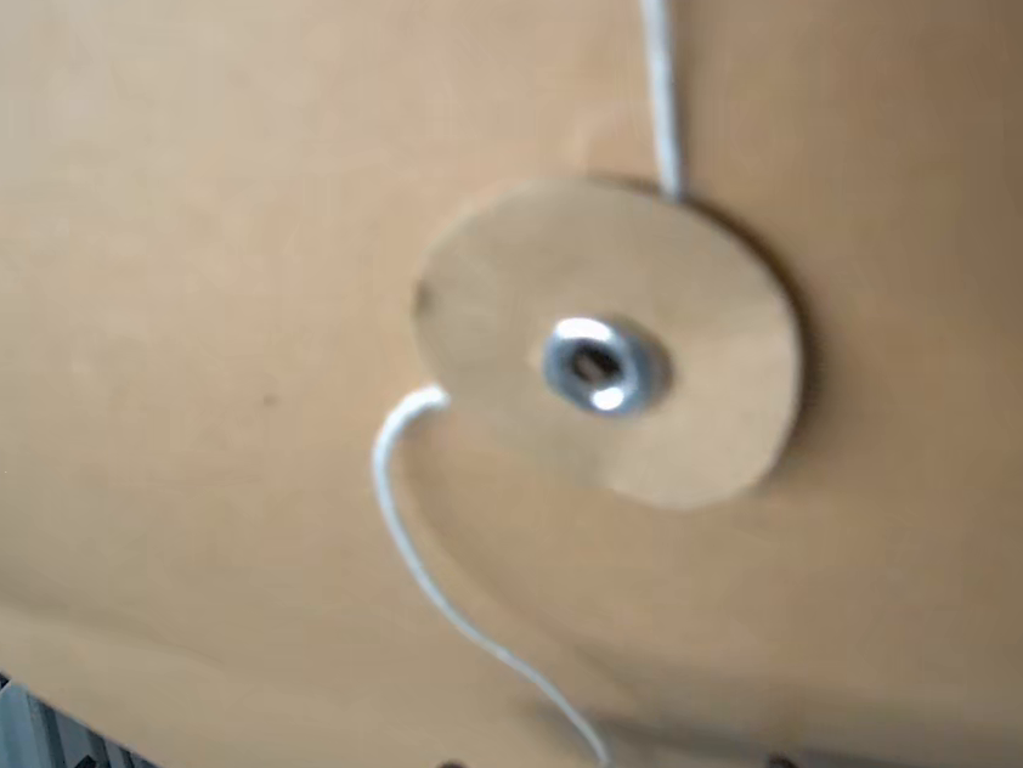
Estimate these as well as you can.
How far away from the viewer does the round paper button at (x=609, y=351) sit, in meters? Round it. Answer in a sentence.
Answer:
Looking through the camera, the round paper button at (x=609, y=351) is about 0.06 meters away.
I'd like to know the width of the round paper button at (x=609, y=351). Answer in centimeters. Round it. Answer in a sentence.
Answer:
A gripper closing on the round paper button at (x=609, y=351) needs an opening of about 3 centimeters.
